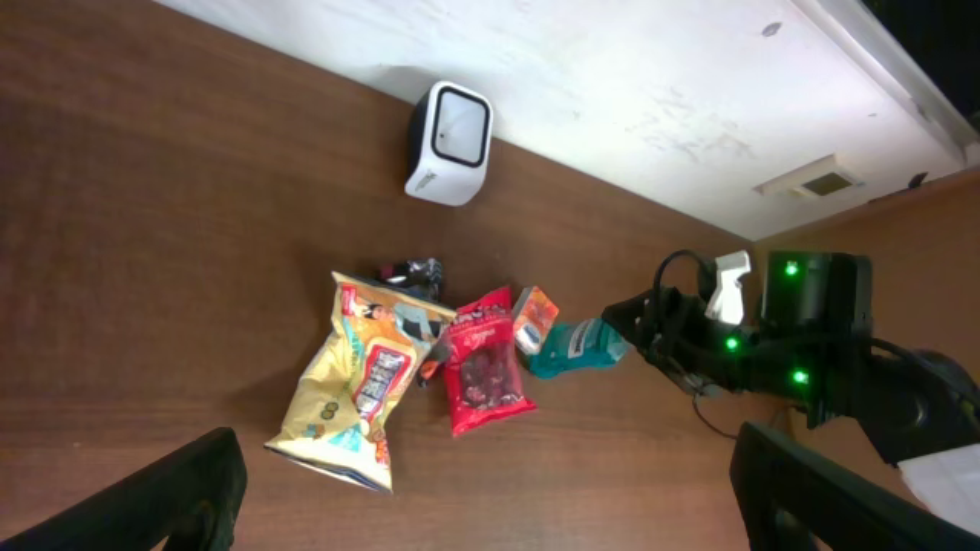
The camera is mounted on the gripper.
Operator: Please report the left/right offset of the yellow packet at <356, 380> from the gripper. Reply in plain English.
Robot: The sideways correction needed to align the end effector with the yellow packet at <356, 380> is 12.8 centimeters left.
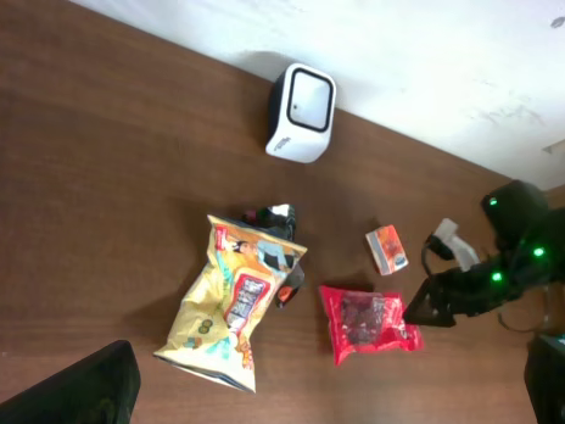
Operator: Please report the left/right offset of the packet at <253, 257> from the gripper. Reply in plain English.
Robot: The sideways correction needed to align the end effector with the packet at <253, 257> is 9.7 centimeters left.
